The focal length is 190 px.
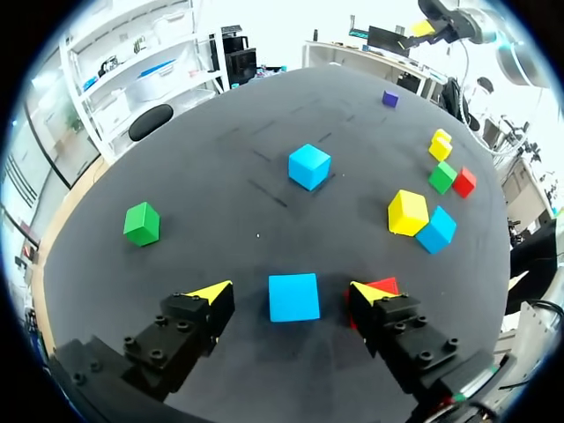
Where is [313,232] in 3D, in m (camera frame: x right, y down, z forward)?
(0.020, 0.015, 0.163)

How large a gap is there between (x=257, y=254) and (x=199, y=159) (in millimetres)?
155

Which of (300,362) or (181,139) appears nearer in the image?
(300,362)

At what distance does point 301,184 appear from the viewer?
18.9 centimetres

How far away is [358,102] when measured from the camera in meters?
0.32

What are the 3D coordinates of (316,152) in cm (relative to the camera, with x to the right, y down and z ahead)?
(2.6, -6.3, 17.7)

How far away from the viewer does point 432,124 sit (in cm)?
30.7

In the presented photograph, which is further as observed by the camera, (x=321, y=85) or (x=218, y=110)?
(x=321, y=85)

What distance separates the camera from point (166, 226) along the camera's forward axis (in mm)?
163

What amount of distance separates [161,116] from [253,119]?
3.115 feet

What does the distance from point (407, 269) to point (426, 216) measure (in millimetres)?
51

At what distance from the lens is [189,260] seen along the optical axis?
0.478ft

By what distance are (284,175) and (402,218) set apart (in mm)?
128

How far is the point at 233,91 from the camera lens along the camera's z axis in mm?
355

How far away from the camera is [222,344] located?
4.32 inches

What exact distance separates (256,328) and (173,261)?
0.10m

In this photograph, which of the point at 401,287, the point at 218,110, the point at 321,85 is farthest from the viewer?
the point at 321,85

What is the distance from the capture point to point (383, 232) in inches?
6.40

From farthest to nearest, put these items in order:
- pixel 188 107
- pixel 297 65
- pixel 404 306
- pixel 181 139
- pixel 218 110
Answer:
pixel 297 65
pixel 188 107
pixel 218 110
pixel 181 139
pixel 404 306

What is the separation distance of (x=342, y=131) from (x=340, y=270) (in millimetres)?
205

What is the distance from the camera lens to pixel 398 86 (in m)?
0.45

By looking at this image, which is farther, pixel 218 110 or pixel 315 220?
pixel 218 110

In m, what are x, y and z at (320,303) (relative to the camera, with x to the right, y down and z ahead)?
(0.023, 0.068, 0.130)
